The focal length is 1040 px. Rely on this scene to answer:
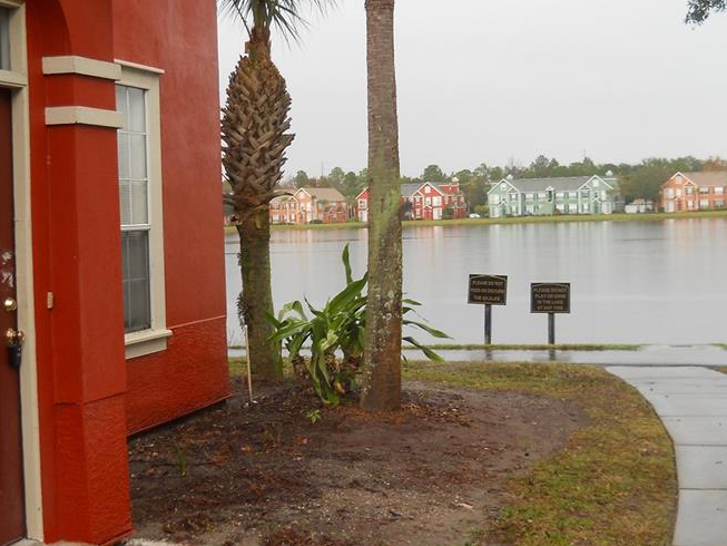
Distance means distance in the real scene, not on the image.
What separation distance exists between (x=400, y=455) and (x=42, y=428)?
347 cm

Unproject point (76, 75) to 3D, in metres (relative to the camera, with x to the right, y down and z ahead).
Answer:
(-1.59, -1.10, 5.77)

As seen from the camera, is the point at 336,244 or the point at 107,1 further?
the point at 336,244

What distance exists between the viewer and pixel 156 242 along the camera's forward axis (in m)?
9.35

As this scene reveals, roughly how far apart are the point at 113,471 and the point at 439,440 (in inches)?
145

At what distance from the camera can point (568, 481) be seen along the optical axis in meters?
7.87

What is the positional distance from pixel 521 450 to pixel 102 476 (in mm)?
4154

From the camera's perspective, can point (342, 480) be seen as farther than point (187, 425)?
No

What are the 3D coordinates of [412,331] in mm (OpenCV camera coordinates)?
(1046, 1252, 22378)

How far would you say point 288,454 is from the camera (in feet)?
27.8

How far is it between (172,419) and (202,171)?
2445mm

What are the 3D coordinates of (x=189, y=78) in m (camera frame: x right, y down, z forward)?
(-1.67, -1.87, 10.03)

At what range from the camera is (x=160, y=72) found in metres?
9.39

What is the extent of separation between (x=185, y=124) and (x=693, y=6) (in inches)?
279

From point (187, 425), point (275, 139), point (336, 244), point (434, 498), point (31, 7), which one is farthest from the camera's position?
point (336, 244)

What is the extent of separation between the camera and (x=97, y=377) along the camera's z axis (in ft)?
19.3

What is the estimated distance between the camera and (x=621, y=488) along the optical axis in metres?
7.67

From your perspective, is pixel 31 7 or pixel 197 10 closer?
pixel 31 7

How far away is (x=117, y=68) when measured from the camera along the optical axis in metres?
6.19

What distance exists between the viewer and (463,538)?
6.48m

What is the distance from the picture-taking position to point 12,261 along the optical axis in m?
5.67

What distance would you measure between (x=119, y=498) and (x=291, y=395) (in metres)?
4.73

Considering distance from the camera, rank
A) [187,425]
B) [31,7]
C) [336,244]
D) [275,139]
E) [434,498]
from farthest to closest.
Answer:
[336,244]
[275,139]
[187,425]
[434,498]
[31,7]
